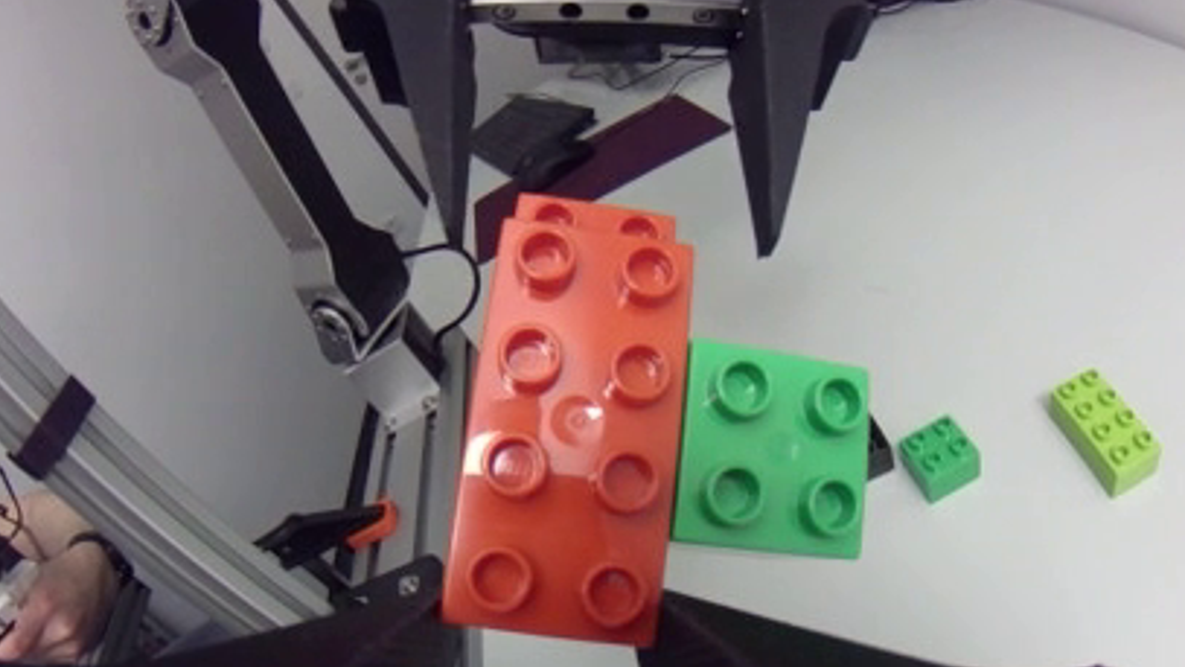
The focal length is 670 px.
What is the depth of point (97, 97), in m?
1.177
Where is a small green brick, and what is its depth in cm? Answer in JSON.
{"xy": [941, 458], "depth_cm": 27.7}
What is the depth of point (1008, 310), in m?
0.333
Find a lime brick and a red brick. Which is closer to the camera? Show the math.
Lime brick: at (1099, 423), depth ≈ 23.4 cm
Red brick: at (569, 415), depth ≈ 9.6 cm
Compare the depths: 9.6 < 23.4
Closer: red brick
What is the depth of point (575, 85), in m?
1.245
